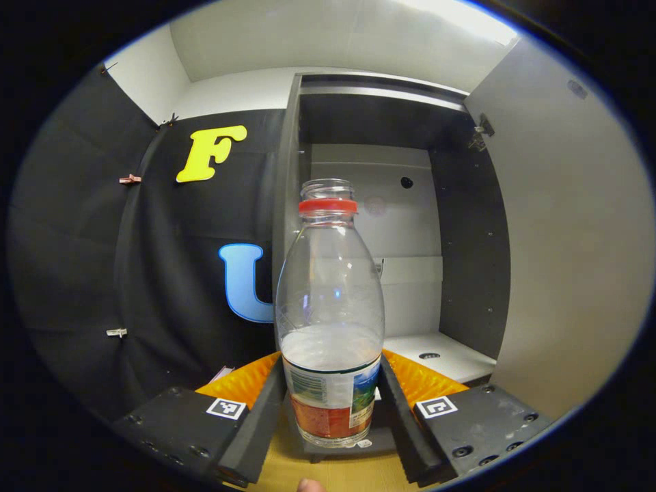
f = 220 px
- Quick check: how far is the bottle seen at (331, 321) from pixel (268, 411)?
- roughly 6.2 centimeters
- How do the cabinet seen at (386, 225) and the bottle seen at (331, 321) compare, which is closer to the camera?
- the bottle
- How far is pixel (436, 222) from where the picture was taken?
- roughly 56.9 centimeters
- So is pixel (337, 137) further from the camera than 30 centimeters, would you say?
- yes
